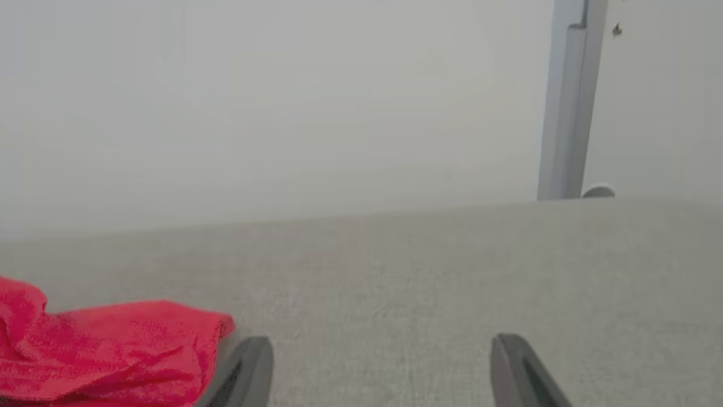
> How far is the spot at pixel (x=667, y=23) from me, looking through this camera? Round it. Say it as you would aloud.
twenty-four inches
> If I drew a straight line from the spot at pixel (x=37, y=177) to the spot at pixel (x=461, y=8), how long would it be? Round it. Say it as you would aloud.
twenty inches
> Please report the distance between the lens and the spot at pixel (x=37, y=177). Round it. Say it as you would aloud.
twenty-five inches
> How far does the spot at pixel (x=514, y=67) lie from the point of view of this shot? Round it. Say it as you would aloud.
twenty-two inches
